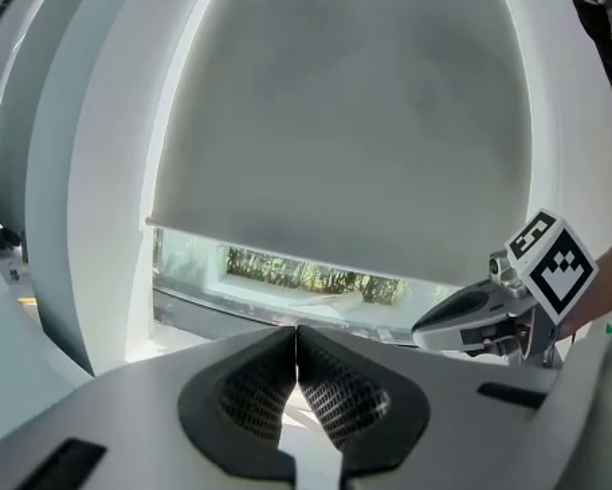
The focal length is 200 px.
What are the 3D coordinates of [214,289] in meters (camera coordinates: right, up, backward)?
(-0.327, -0.163, -0.681)

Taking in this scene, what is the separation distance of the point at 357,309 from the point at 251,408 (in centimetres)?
75.9

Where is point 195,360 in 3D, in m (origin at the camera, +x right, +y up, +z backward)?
(-0.041, -0.045, -0.066)

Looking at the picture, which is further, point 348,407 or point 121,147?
point 121,147

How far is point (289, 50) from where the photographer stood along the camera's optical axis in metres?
0.28

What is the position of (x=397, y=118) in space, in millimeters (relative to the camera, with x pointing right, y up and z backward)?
(162, 216, -298)

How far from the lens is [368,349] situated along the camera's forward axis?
8.1 centimetres

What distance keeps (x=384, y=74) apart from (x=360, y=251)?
0.32 meters

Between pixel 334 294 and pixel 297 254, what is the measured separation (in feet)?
1.78

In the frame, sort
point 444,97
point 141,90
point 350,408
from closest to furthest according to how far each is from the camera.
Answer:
point 350,408
point 141,90
point 444,97

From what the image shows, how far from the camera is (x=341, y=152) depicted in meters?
0.32

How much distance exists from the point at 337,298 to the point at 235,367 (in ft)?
2.51

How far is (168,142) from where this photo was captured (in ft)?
1.05

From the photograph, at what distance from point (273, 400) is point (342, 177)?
314 mm

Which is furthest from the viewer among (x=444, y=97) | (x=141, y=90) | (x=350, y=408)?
(x=444, y=97)

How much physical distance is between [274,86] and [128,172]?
31.0 cm

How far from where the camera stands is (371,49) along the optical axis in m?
0.27

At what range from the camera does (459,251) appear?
1.121 feet

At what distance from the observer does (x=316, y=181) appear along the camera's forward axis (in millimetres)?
328

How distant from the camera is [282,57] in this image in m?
0.28

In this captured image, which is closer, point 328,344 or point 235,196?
point 328,344

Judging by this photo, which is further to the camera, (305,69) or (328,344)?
(305,69)

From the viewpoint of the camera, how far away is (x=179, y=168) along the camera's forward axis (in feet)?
1.09
